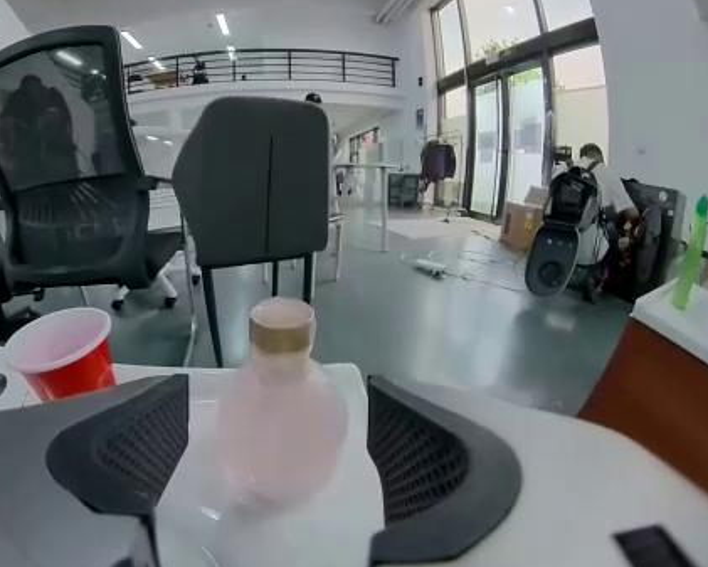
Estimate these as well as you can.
How far off is the surface at (480,116) from whoever took this picture?
A: 356.0 cm B: 656.0 cm
A: 356.0 cm
Tell me the distance from the camera to the surface at (308,286).
A: 163.8 cm B: 84.4 cm
B: 84.4 cm
Which one is less deep in the scene, the surface at (182,39) or the surface at (130,197)?
A: the surface at (130,197) B: the surface at (182,39)
A: the surface at (130,197)
The surface at (328,19) and the surface at (202,254): which one is nearer to the camera?
A: the surface at (328,19) B: the surface at (202,254)
B: the surface at (202,254)
How far from the camera would you say the surface at (296,185) is?
A: 57.1 cm B: 27.5 cm
A: 57.1 cm
